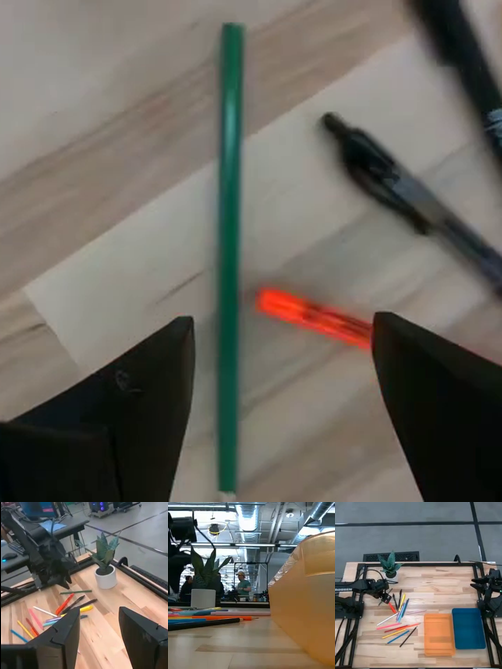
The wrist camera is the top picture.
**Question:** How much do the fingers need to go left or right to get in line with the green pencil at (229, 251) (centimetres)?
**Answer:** 1.4 cm to the left

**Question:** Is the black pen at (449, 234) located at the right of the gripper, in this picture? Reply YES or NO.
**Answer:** YES

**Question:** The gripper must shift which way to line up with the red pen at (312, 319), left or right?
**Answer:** Right

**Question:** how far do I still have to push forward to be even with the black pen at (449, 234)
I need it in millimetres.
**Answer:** 53 mm

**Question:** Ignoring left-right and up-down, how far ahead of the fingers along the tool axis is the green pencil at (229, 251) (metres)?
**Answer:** 0.046 m

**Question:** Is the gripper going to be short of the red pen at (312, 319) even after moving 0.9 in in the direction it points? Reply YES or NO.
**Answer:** YES

